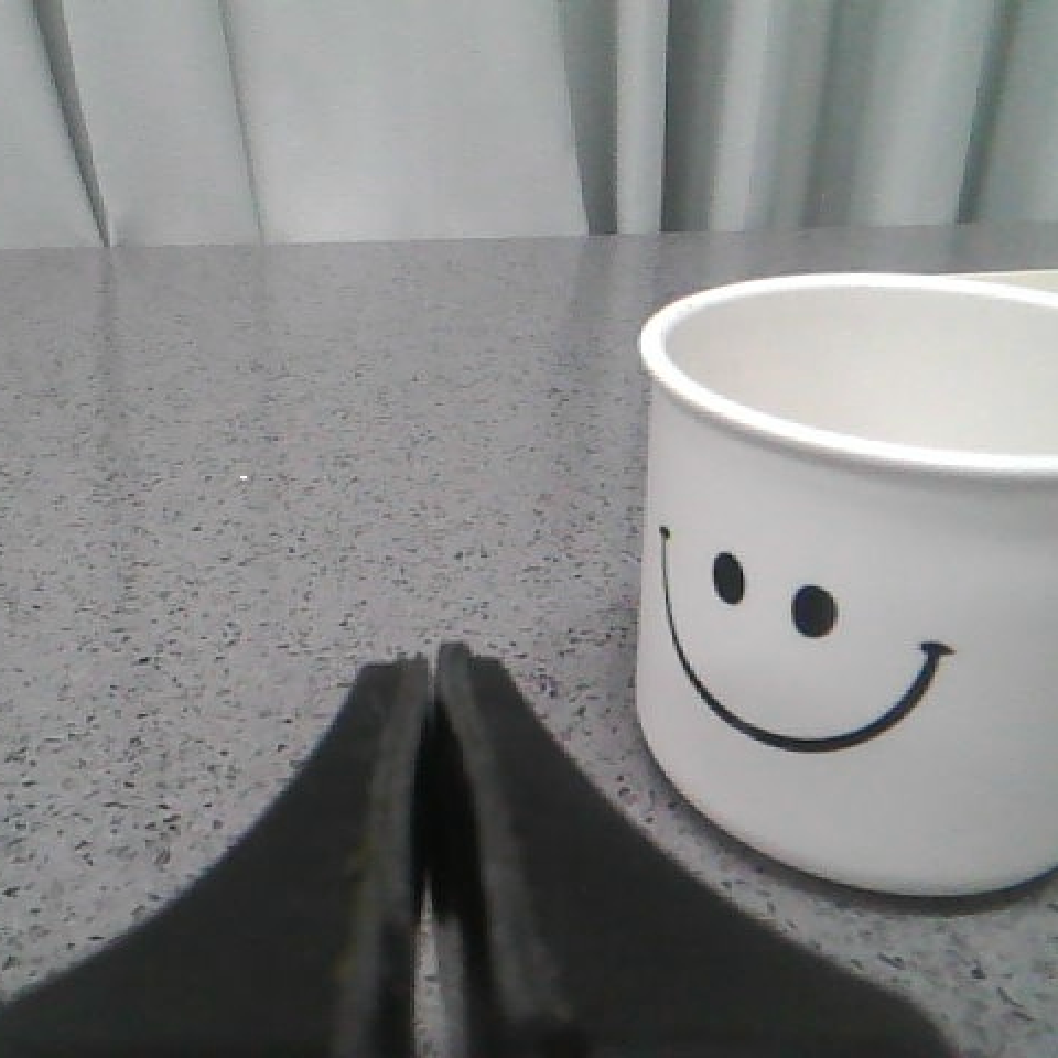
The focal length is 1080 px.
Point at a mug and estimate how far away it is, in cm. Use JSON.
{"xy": [878, 583], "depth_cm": 15.5}
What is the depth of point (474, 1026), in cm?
7.6
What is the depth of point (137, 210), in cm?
60.9
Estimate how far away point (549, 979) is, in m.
0.061
